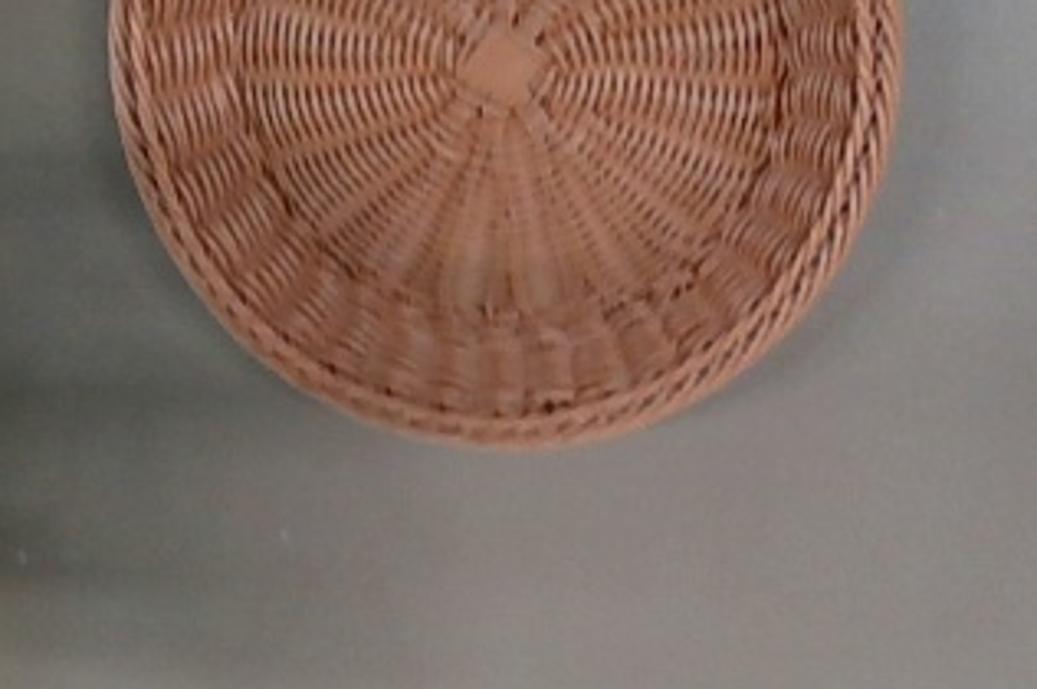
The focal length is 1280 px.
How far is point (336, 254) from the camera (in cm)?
54.0
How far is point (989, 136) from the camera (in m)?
0.509
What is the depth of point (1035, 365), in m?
0.541
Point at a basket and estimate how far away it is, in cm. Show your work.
Pixel: (507, 18)
Edges: (113, 37), (900, 37)
Apparent span = 900 - 113 = 787 px
Actual span ≈ 28.8 cm
Depth = focal length × actual span / apparent span = 1280 × 28.8 / 787 = 46.8 cm
